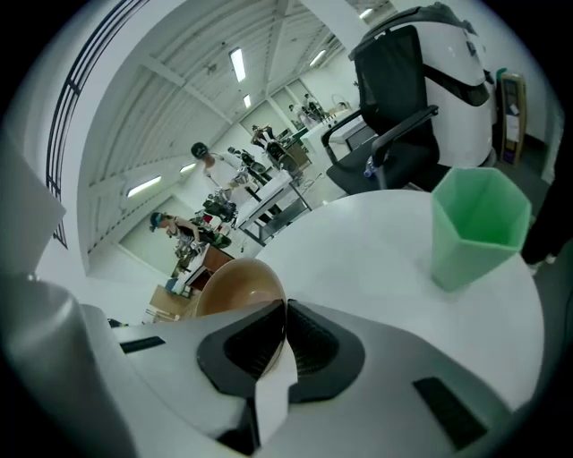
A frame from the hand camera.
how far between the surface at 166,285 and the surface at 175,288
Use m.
Straight line: 0.280m.
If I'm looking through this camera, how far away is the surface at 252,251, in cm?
Depth: 241.3cm.
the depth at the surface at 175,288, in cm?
262.9cm.
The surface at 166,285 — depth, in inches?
The surface at 166,285 sits about 103.2in away.
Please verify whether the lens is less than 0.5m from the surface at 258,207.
no
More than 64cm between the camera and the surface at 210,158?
yes
